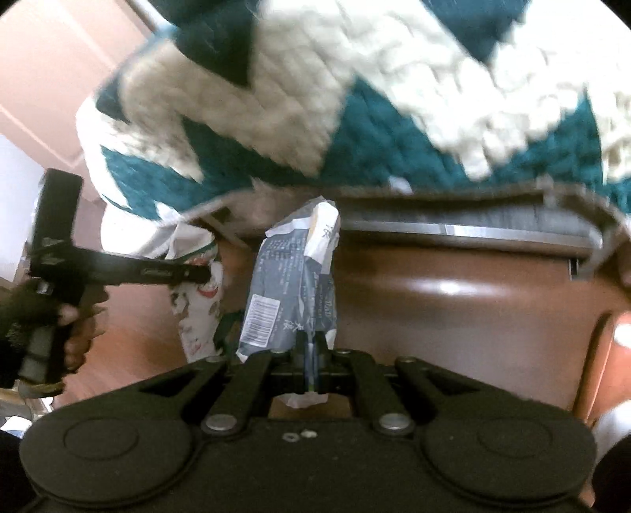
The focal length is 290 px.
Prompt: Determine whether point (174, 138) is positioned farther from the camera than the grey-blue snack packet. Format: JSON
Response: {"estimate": true}

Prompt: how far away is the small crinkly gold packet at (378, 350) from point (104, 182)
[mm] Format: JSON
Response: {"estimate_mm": null}

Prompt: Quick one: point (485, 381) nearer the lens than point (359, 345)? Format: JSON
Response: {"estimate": true}

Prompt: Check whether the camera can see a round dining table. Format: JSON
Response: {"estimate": false}

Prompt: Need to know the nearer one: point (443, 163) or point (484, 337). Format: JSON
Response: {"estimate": "point (443, 163)"}

